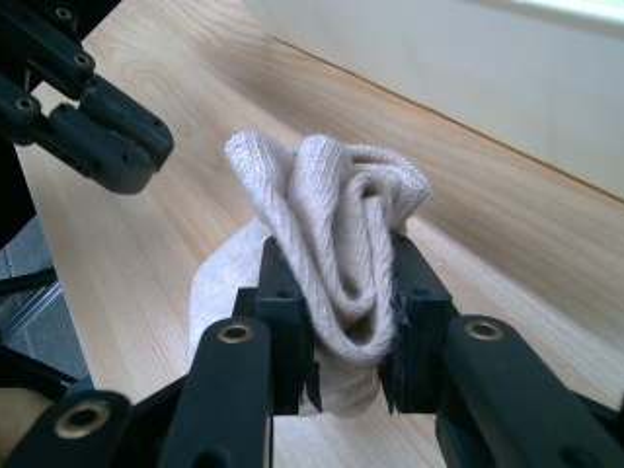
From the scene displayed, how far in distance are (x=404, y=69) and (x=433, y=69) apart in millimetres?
21

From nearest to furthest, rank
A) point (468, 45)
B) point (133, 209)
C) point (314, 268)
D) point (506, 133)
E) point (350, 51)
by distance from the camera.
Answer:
point (314, 268)
point (468, 45)
point (506, 133)
point (350, 51)
point (133, 209)

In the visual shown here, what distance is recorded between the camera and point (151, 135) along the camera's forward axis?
0.555ft

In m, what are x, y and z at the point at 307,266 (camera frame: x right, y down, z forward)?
(-0.001, 0.006, 0.077)

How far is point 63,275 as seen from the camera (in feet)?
0.872

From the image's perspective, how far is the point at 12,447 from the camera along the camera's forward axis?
0.799 feet

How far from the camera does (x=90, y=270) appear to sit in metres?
0.257

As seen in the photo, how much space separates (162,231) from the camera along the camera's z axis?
0.800 ft

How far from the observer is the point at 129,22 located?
405 mm

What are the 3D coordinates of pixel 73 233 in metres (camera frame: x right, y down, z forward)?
(-0.163, -0.001, 0.283)

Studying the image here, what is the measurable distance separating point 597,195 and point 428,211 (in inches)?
2.31

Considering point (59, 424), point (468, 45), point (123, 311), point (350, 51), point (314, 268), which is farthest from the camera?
point (123, 311)

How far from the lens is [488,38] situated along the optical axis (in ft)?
0.405

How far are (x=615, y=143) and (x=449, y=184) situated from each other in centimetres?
6.4

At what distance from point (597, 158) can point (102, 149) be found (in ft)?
0.556

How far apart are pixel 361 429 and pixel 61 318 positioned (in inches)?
55.87

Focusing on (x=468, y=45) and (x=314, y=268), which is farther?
(x=468, y=45)

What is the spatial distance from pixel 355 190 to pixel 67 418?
61 mm

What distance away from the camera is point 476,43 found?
0.130 m

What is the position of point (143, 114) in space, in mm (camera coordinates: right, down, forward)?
(-69, -49, 172)

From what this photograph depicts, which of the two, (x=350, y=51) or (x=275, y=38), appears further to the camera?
(x=275, y=38)

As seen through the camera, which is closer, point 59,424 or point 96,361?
point 59,424

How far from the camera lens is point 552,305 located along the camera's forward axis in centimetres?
14.2
